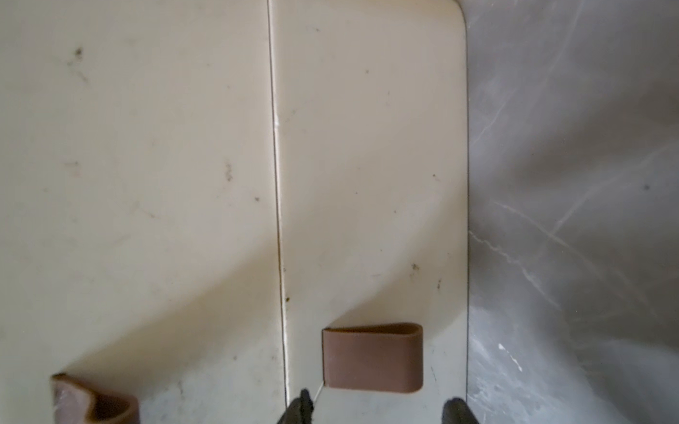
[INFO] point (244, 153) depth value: 106 millimeters
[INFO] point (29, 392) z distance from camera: 93 millimeters
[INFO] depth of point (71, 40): 93 millimeters
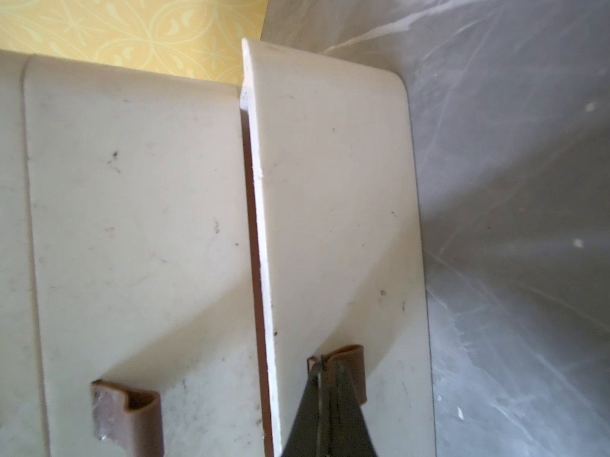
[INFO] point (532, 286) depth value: 77 millimeters
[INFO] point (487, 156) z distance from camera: 89 millimeters
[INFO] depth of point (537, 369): 77 millimeters
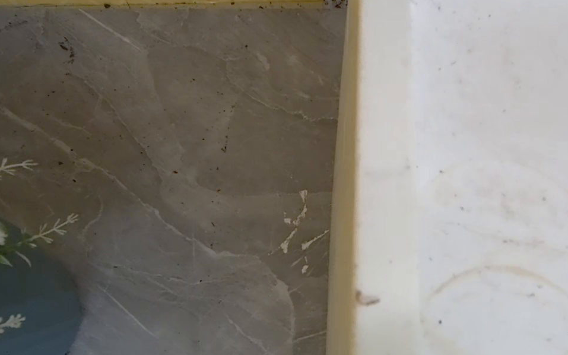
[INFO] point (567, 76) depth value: 139 millimeters
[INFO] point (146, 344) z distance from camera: 332 millimeters
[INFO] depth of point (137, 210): 380 millimeters
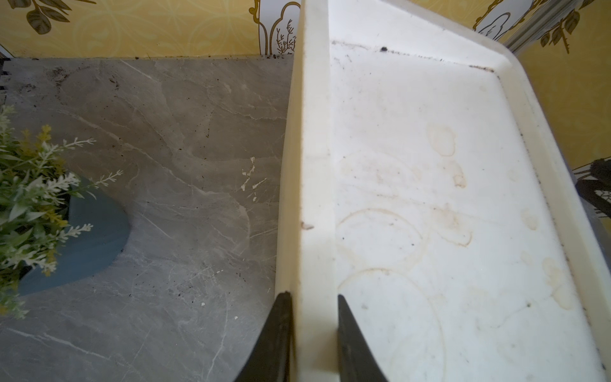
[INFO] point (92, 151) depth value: 332 millimeters
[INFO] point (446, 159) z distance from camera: 143 millimeters
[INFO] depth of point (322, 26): 115 millimeters
